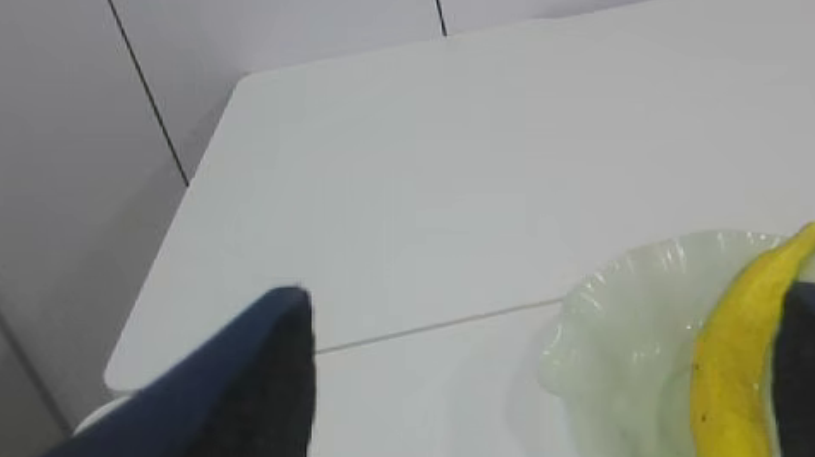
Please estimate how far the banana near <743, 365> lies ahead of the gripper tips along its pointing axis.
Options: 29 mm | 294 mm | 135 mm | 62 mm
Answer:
294 mm
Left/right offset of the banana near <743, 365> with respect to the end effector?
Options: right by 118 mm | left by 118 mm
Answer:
right by 118 mm
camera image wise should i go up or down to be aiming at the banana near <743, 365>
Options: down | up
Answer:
down
